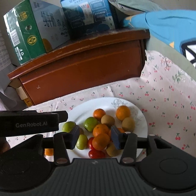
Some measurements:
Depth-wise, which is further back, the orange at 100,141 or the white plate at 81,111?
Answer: Farther: the white plate
